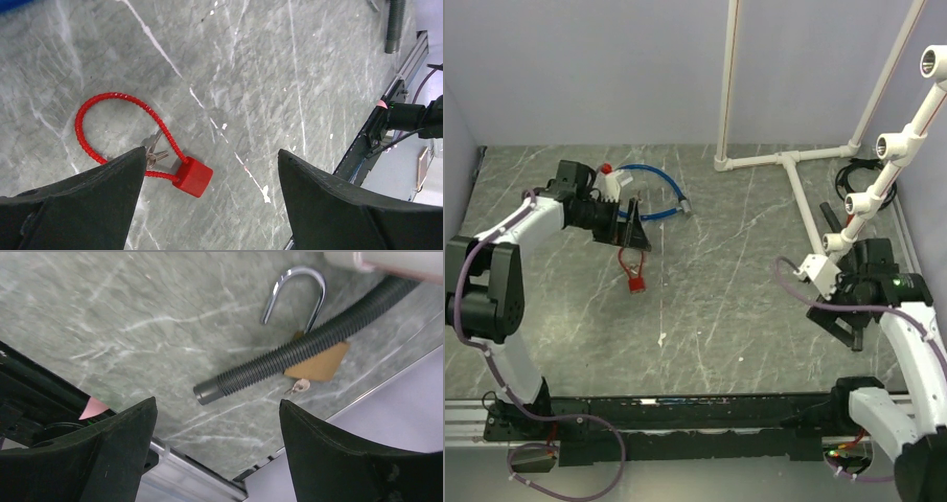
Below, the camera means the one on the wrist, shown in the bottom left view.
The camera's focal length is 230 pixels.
> Along the approach direction, how far is the small key at (299,387) past the fingertips?
[a] 2.0 centimeters
[b] 0.9 centimeters
[c] 4.2 centimeters
[d] 8.9 centimeters
[d] 8.9 centimeters
> tool tip to the open silver shackle at (304,270), distance please
[a] 4.9 centimeters
[b] 15.1 centimeters
[c] 8.6 centimeters
[b] 15.1 centimeters
> Looking at this photo, what's the depth of the black ribbed hose at (282,358)?
[a] 22.3 centimeters
[b] 11.1 centimeters
[a] 22.3 centimeters
> Hey, is the brass padlock at (321,364) within 11 centimeters of your fingertips right now?
[a] Yes
[b] No
[b] No
> State whether the black ribbed hose at (282,358) appears left or right of the gripper.
[a] right
[b] left
[a] right
> Do I correct left or right to get aligned with the small key at (299,387)?
[a] left
[b] right
[b] right
